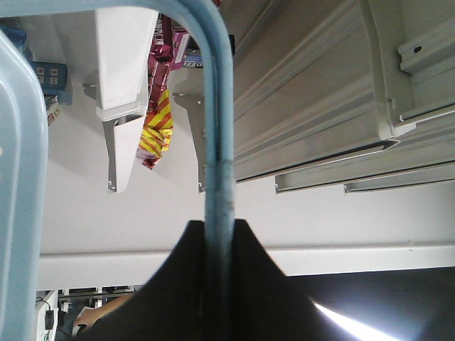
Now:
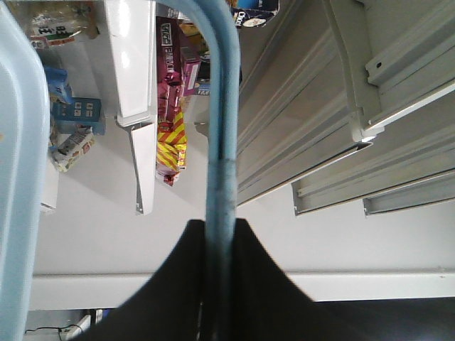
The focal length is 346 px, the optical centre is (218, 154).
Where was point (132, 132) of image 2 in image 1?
[115, 127]
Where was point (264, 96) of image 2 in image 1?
[257, 71]
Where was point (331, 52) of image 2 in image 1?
[350, 27]
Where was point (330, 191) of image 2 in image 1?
[316, 171]
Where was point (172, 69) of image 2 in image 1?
[161, 41]
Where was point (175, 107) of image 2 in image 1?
[161, 86]
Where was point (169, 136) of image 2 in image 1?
[153, 119]
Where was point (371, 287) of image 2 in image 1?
[345, 261]
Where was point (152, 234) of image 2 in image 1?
[126, 211]
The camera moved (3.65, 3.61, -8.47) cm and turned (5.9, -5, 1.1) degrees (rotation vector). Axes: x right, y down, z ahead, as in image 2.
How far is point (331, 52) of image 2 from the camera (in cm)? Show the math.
Match in image 1: (350, 27)
Lens distortion: small
With the camera's turn undone = (350, 27) rotated by (-5.9, 5, -1.1) degrees = (379, 59)
Shift in x = 379 - 331 = 48 px
Pixels from centre = 379 - 218 = 161 px
Depth = (focal length * move right - pixels from centre * move ahead) / shift = (346 * 3.65 - 161 * (-8.47)) / 48 = (1262.9 - (-1363.67)) / 48 = 2626.57 / 48 = 54.7 cm
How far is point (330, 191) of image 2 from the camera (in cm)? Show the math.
Match in image 1: (316, 171)
Lens distortion: small
With the camera's turn undone = (316, 171) rotated by (-5.9, 5, -1.1) degrees = (351, 206)
Shift in x = 351 - 330 = 21 px
Pixels from centre = 351 - 218 = 133 px
Depth = (focal length * move right - pixels from centre * move ahead) / shift = (346 * 3.65 - 133 * (-8.47)) / 21 = (1262.9 - (-1126.51)) / 21 = 2389.41 / 21 = 113.8 cm
